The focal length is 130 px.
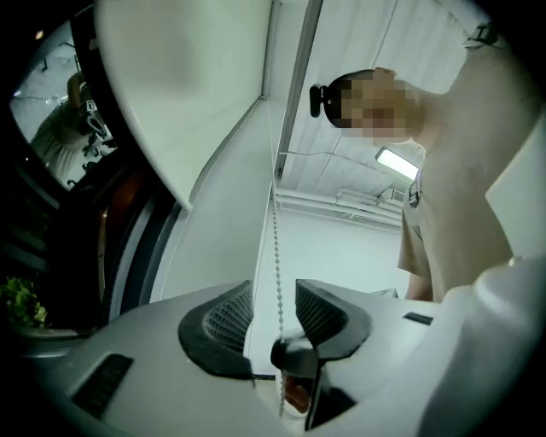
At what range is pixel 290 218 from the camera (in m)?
2.125

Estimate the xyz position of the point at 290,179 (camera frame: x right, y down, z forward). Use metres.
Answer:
(0.288, -0.645, 2.110)

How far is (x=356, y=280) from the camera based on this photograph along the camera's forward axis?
5.826ft

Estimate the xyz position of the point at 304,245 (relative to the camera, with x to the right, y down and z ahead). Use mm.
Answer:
(475, 422, 1943)

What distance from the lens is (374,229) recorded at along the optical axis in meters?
2.293

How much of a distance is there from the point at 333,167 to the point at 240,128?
5.268ft

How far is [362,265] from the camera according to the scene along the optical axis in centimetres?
190.8

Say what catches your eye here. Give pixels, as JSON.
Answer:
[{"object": "bead chain", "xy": [277, 248]}]

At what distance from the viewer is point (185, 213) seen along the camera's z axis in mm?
321

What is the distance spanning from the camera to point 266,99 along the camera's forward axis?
824 millimetres

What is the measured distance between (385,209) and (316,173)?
150.3 centimetres

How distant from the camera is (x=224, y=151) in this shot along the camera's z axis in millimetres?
461

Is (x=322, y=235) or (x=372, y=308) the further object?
(x=322, y=235)

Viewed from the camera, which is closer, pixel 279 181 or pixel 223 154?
pixel 223 154

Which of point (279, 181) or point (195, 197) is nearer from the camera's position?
point (195, 197)

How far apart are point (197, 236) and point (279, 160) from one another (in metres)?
1.763

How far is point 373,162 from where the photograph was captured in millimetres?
1511

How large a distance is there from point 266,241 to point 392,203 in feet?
7.964
